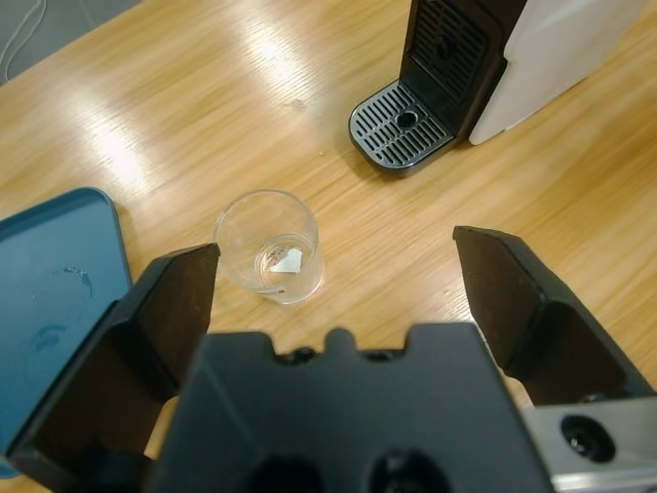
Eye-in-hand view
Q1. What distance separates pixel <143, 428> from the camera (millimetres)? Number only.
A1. 79

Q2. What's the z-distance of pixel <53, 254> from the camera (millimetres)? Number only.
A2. 294

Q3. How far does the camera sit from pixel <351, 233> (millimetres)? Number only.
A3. 287

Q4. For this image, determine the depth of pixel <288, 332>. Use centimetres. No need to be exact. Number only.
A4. 27

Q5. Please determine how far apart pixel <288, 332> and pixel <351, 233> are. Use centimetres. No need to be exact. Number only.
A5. 11

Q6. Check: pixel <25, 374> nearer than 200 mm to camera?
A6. no

